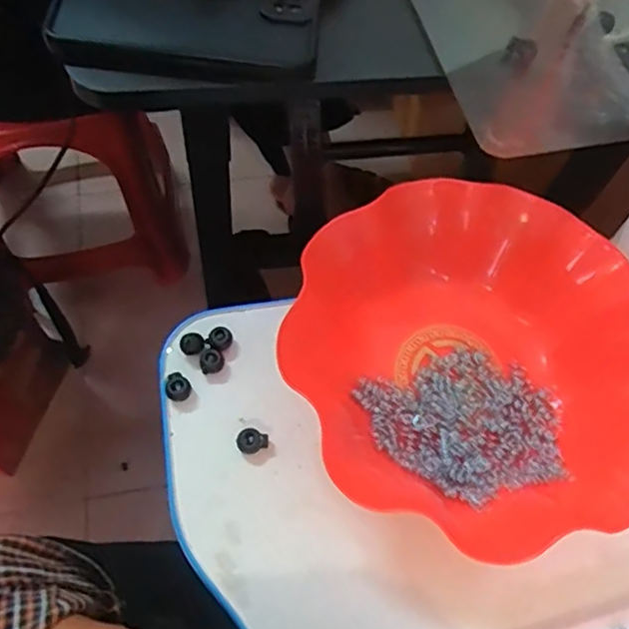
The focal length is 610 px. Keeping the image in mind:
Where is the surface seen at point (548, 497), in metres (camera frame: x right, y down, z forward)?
(0.133, 0.104, 0.348)

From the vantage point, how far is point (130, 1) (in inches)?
15.36

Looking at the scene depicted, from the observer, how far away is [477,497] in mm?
351

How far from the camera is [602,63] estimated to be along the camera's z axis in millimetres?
399

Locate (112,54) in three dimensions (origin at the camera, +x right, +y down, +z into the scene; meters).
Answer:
(-0.122, -0.156, 0.369)

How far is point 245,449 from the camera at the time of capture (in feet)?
1.224

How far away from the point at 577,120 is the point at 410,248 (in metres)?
0.129

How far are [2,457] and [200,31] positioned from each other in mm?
808

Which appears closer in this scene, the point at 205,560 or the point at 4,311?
the point at 205,560

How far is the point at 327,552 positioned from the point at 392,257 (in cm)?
19.4

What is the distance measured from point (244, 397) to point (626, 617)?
10.06 inches

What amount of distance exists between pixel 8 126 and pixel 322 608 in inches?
28.26

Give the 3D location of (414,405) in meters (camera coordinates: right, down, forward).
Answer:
(0.064, 0.058, 0.391)

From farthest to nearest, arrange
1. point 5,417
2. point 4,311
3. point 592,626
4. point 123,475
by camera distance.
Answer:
point 123,475, point 5,417, point 4,311, point 592,626

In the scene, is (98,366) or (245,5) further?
(98,366)

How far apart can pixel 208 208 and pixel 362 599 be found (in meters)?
0.325

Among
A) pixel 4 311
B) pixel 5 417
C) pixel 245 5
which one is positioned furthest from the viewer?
pixel 5 417

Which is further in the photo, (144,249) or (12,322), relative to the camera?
(144,249)

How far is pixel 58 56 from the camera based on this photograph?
376mm

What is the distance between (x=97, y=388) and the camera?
1.065m

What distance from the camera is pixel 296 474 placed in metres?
0.374

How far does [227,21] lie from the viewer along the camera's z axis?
394 mm

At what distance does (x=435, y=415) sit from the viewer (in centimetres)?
38.5
